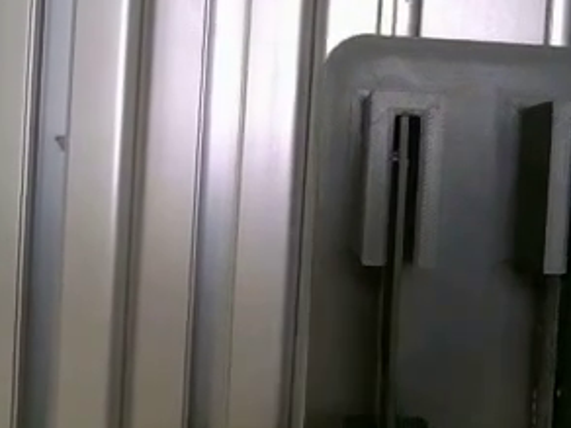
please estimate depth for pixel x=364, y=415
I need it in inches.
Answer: About 6.3 inches.
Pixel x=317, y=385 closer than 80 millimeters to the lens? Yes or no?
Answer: no
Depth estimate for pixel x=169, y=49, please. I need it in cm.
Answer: About 18.1 centimeters.
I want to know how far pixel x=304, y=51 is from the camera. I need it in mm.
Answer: The depth is 180 millimeters.
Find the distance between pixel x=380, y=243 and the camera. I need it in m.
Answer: The depth is 0.155 meters.
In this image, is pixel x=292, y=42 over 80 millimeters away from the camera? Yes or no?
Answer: yes
